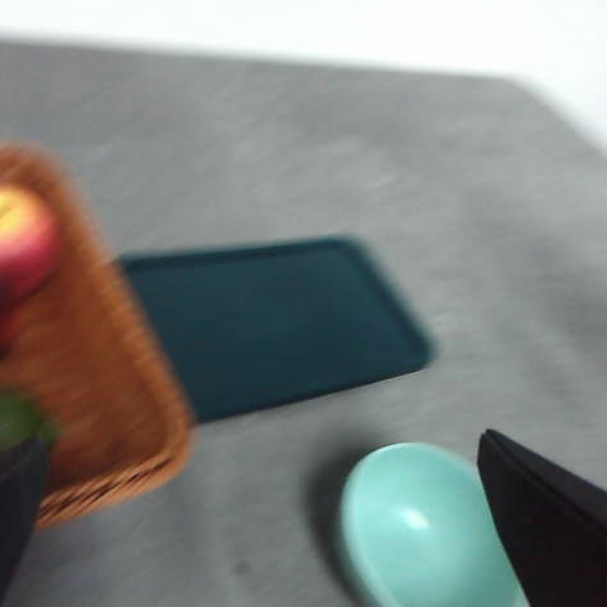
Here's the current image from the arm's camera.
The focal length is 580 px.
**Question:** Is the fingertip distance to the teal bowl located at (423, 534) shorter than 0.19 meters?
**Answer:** no

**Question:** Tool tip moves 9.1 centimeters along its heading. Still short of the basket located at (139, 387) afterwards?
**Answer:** yes

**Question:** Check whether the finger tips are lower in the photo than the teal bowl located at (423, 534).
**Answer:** No.

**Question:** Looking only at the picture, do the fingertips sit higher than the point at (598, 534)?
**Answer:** Yes.

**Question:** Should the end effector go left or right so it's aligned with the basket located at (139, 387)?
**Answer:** Should be left.

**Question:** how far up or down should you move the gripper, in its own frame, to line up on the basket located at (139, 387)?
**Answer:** Go 0.101 meters down.

